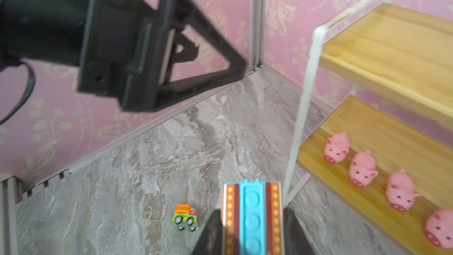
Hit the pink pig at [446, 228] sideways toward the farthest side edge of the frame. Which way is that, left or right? Left.
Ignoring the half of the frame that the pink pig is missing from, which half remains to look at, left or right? Right.
